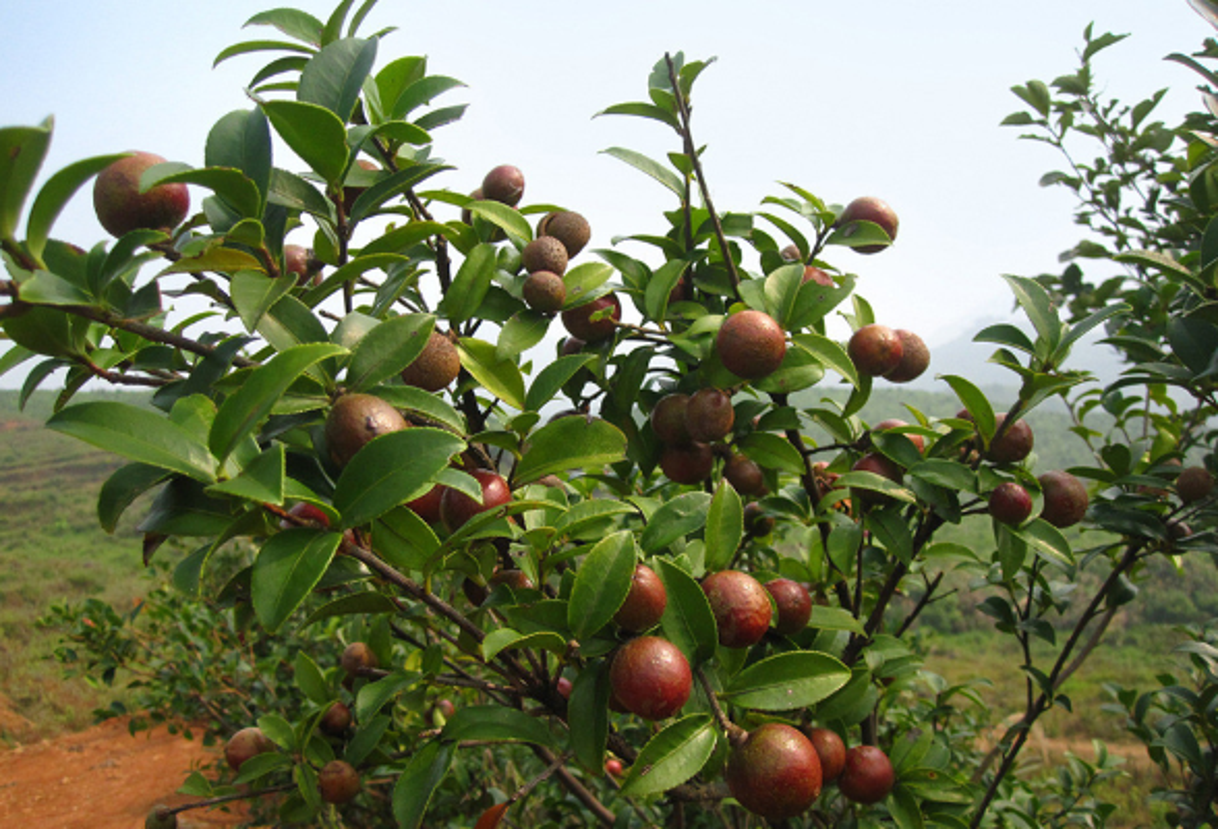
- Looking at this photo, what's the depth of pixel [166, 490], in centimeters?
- ~34.4 cm.
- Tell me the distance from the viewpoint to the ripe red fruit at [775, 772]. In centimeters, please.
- ~35.5 cm.
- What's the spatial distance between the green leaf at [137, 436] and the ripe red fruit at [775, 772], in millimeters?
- ~274 mm.
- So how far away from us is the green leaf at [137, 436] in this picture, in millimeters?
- ~303 mm.
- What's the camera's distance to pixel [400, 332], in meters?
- ~0.365 m.
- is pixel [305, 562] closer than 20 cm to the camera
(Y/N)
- N.
